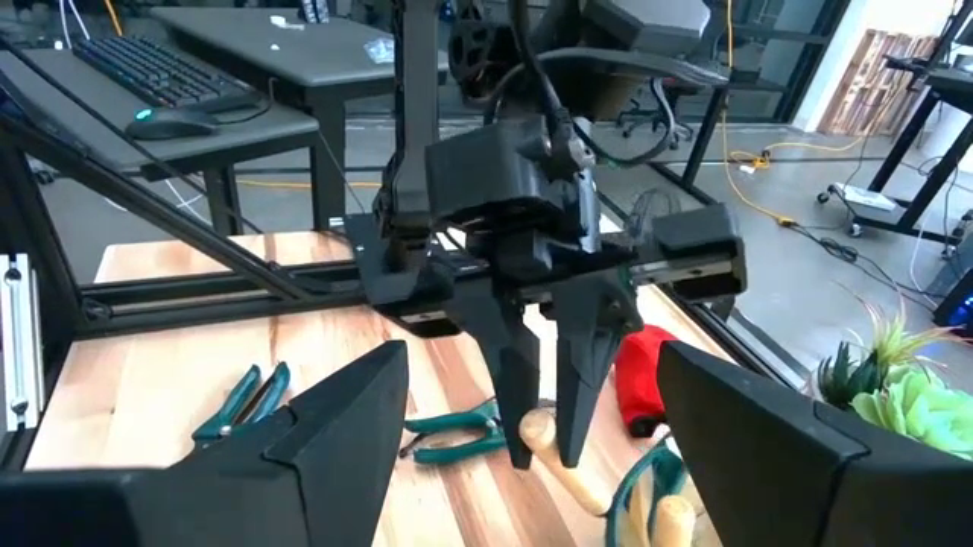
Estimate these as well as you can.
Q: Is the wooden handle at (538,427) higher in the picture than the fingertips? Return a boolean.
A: false
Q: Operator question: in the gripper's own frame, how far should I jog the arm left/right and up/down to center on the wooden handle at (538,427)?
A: right: 7 millimeters and down: 79 millimeters
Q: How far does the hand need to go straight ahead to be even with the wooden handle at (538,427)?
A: about 77 millimeters
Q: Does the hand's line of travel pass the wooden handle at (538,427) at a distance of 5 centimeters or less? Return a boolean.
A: false
